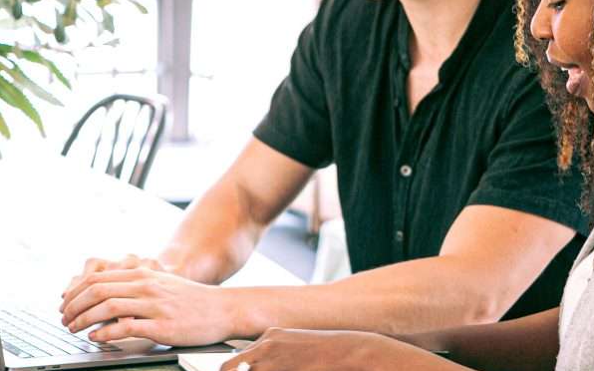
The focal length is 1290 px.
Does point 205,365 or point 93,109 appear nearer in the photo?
point 205,365

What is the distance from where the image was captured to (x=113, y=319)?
1.30 meters

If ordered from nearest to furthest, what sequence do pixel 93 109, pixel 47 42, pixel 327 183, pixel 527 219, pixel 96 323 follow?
pixel 96 323 → pixel 527 219 → pixel 47 42 → pixel 93 109 → pixel 327 183

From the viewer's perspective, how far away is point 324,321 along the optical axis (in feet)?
4.55

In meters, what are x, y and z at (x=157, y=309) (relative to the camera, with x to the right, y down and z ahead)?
(-0.14, 0.12, 1.30)

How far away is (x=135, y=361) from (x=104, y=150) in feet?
11.4

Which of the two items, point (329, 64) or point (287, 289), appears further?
point (329, 64)

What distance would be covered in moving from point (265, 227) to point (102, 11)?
397 millimetres

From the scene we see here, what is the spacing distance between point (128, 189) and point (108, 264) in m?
0.83

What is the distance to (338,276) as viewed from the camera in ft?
11.8

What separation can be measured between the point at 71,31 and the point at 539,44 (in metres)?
1.08

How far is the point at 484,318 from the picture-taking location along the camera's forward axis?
1.51m

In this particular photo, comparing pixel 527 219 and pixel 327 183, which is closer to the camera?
pixel 527 219

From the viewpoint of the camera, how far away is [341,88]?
1.88 m

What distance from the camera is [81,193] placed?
2.17 metres

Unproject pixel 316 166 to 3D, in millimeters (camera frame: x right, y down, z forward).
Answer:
(29, -29, 1952)

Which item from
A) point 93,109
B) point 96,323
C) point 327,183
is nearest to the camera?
point 96,323

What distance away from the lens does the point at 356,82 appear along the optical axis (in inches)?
73.9

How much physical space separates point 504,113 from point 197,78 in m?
4.23

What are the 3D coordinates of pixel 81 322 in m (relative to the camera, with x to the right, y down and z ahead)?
(-0.22, 0.14, 1.30)

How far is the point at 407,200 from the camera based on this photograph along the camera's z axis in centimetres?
179

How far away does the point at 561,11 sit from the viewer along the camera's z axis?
1.06m

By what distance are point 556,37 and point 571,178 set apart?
50cm
